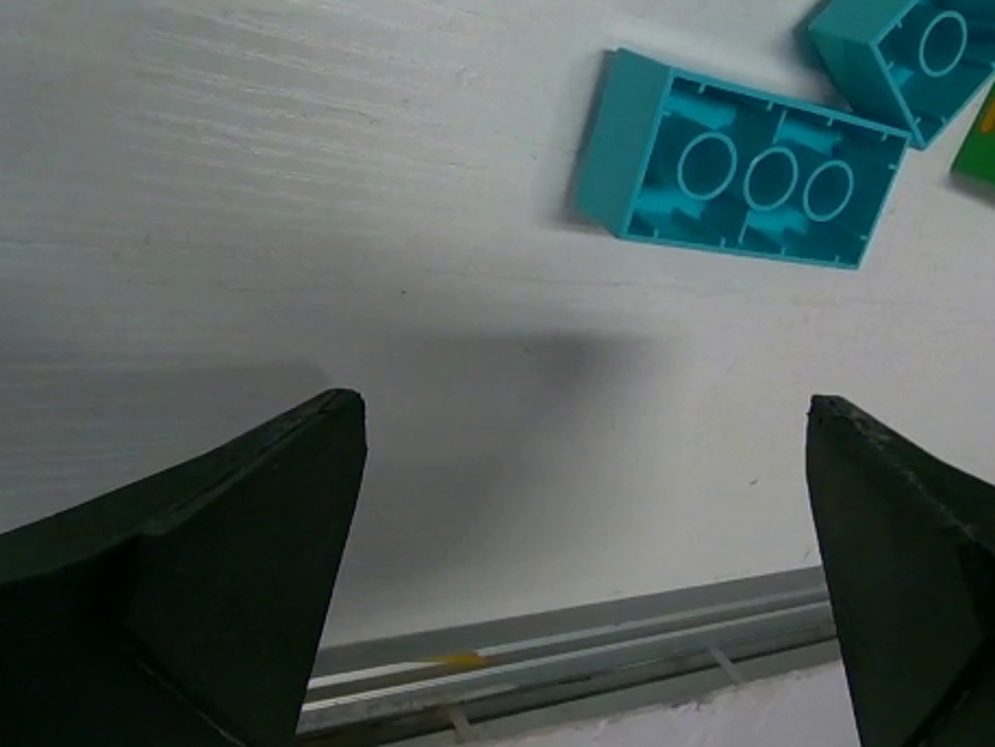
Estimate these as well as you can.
**Which side of the long cyan brick located at (x=741, y=185), right or left from the camera's view, is farther from the small cyan brick located at (x=915, y=31) for a hand to reach in?**
left

**To push the long cyan brick located at (x=741, y=185) off the nearer of the photo's left and right edges, which side of it do I poke, left or right?**
left

**Should someone push the small cyan brick located at (x=915, y=31) leftward, as the camera sees it, to bring it within the gripper's reach?**
yes

**In a top-to-bottom list of what's in the photo, would the small cyan brick located at (x=915, y=31) be placed after the long cyan brick located at (x=741, y=185)?**
no

